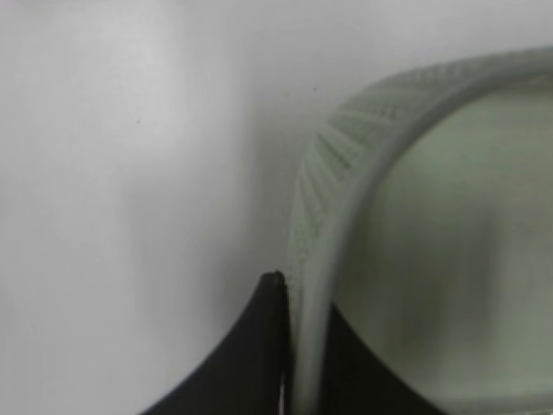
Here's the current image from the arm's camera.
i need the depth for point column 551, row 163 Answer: approx. 180 mm
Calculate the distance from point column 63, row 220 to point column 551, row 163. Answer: approx. 205 mm
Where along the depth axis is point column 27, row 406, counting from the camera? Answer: approx. 219 mm
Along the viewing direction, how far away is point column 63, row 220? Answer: approx. 196 mm
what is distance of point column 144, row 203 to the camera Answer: approx. 198 mm
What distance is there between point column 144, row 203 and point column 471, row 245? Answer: approx. 140 mm
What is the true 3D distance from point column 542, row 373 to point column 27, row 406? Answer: approx. 238 mm
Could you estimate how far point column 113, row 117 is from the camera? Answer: approx. 186 mm
